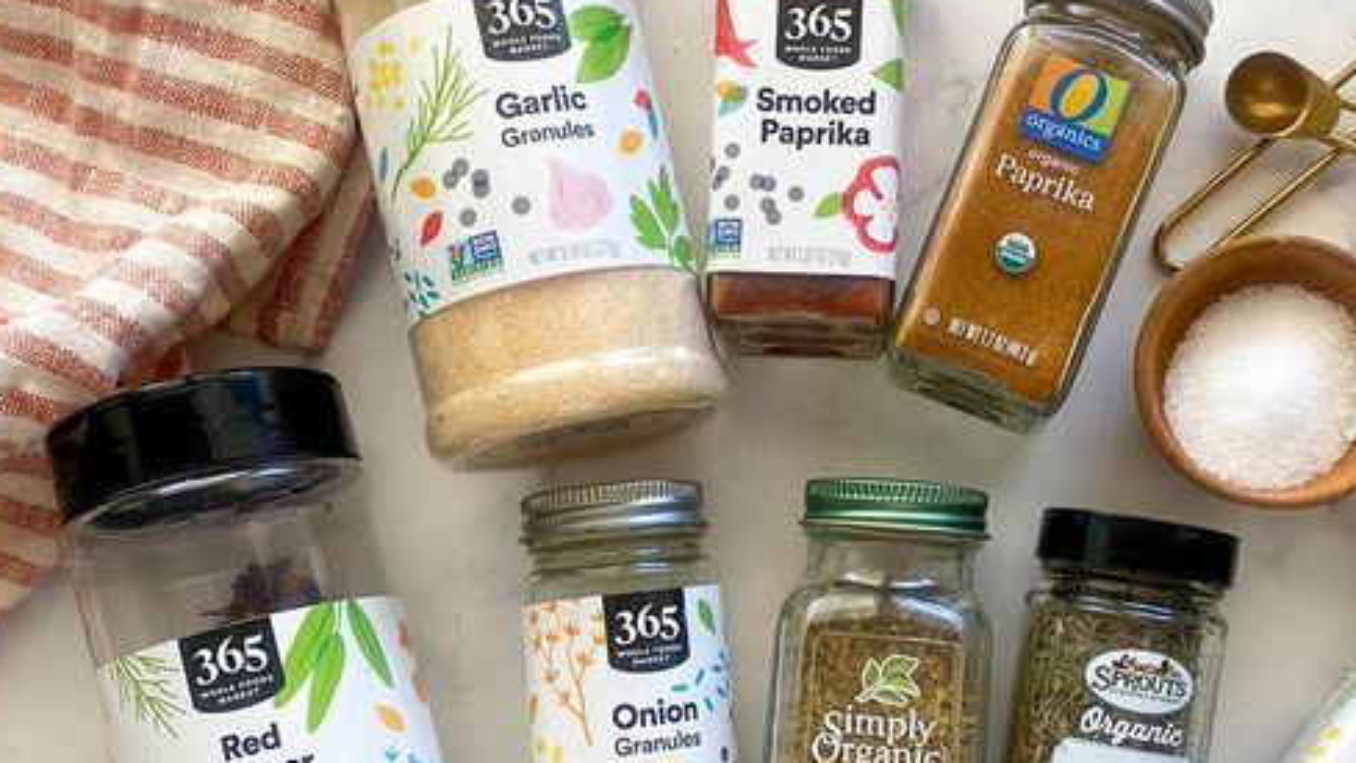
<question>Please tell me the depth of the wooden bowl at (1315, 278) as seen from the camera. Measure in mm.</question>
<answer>444</answer>
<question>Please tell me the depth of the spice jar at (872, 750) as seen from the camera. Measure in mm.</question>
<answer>413</answer>
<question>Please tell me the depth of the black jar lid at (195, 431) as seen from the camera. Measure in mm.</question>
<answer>393</answer>
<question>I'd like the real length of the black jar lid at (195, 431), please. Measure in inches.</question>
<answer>2.4</answer>
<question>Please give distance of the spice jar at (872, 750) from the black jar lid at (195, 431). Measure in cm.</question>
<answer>15.3</answer>
